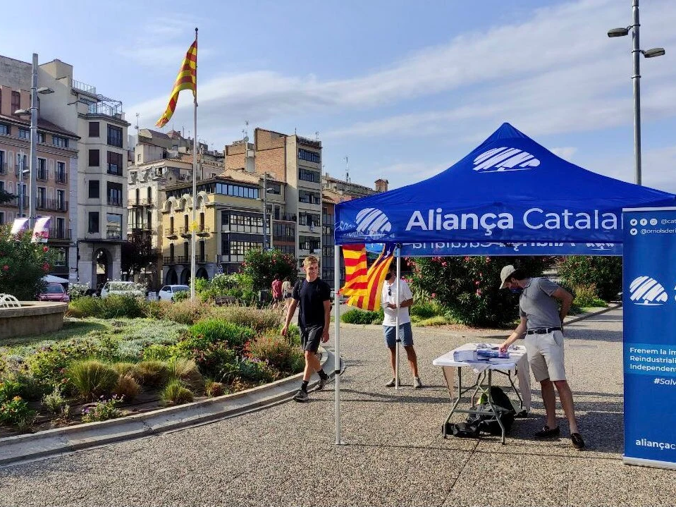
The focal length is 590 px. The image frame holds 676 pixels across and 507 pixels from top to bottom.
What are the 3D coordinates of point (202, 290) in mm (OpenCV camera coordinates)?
(-6714, 1865, 30158)

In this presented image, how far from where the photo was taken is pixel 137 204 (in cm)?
7897

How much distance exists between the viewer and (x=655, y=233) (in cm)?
556

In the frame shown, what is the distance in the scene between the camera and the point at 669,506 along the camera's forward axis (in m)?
4.56

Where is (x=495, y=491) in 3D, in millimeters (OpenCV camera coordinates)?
(1337, 2020, 4970)

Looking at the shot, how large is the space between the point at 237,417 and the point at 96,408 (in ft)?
5.68

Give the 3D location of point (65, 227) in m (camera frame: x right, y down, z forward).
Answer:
(-25.79, -2.47, 58.29)

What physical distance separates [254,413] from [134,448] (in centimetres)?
182

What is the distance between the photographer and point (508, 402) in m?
7.04

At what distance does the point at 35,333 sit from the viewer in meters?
13.7

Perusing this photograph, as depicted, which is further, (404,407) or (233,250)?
(233,250)

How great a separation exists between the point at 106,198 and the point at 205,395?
5768 cm

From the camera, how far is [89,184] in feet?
203

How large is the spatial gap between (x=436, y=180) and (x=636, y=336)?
2.83 meters

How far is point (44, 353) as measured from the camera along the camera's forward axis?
9222mm

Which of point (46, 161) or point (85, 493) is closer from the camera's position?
point (85, 493)

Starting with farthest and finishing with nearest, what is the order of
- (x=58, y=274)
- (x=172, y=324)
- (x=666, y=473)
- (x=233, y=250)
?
(x=233, y=250), (x=58, y=274), (x=172, y=324), (x=666, y=473)

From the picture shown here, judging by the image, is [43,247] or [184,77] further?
[184,77]

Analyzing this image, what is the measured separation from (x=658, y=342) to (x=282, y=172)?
76.1 m

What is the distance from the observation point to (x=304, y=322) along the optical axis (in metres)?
8.81

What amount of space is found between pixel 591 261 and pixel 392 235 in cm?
2940

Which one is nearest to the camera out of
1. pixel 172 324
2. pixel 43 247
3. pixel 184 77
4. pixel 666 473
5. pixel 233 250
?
pixel 666 473

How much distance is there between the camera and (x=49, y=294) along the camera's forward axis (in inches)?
1151
